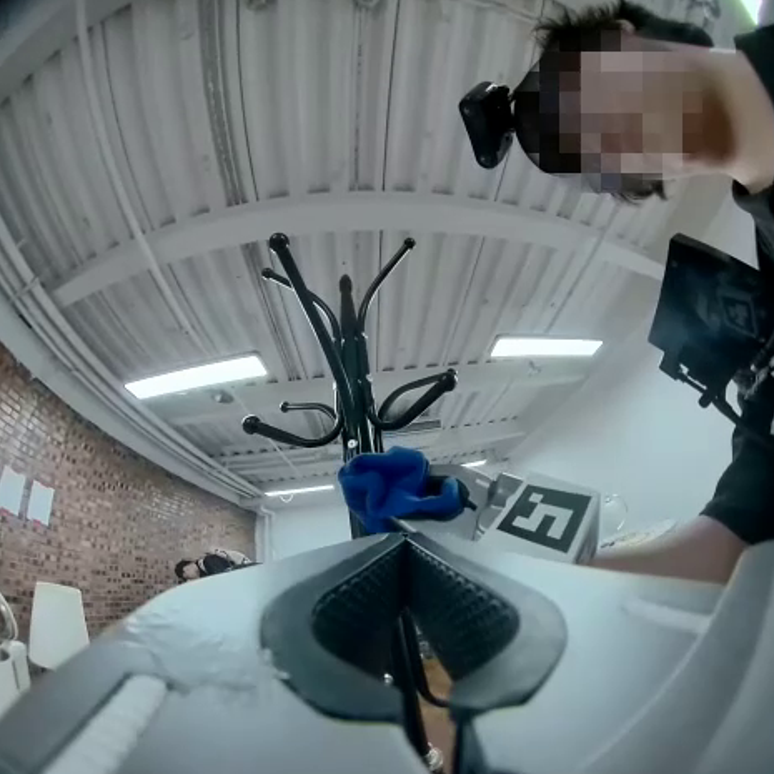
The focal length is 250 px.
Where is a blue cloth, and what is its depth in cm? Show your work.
Location: (383, 486)
Edges: (395, 447), (408, 514)
Span in pixels = sqrt((408 - 395)**2 + (514 - 447)**2) = 68 px
Physical span ~ 6.1 cm
Depth = focal length * physical span / span in pixels = 250 * 6.1 / 68 = 22.4 cm
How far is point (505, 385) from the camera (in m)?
2.820
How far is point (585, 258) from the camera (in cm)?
180.7
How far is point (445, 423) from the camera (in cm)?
417.6
